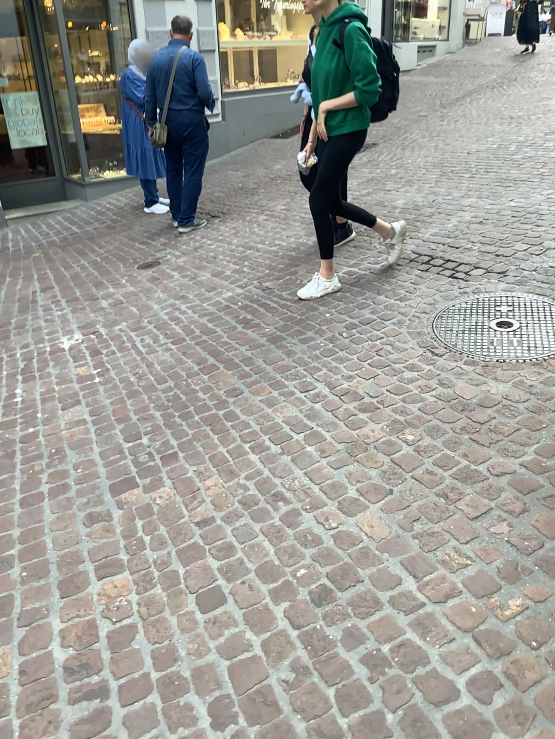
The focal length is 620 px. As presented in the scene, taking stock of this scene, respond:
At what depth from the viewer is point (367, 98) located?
3.29 metres

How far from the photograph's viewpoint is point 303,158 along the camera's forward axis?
3.50 m

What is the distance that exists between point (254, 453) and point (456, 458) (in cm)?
76

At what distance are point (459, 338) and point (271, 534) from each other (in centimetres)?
157

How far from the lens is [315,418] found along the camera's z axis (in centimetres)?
258

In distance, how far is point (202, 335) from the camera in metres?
3.44

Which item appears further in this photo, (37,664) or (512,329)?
(512,329)

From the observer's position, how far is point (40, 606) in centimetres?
185

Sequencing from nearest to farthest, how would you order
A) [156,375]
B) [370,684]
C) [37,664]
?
[370,684] < [37,664] < [156,375]

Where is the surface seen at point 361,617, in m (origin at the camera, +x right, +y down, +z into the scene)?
(0.23, 0.70, 1.69)

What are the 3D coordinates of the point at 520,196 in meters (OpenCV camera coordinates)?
(1.89, -1.28, 4.77)

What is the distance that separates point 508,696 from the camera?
1.46m

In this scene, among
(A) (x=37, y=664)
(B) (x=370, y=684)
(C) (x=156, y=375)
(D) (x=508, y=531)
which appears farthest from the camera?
(C) (x=156, y=375)

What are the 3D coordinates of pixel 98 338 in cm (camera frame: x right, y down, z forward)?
(-105, -14, 362)

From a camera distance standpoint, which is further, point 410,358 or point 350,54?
point 350,54

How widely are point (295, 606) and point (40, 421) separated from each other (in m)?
1.63

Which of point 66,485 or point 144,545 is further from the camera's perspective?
point 66,485

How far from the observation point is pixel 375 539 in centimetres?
194

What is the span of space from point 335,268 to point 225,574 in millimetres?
2546

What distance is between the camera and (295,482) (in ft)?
7.32

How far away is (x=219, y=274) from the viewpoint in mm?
4277

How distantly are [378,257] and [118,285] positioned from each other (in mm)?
1832

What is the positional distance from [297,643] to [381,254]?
2993mm
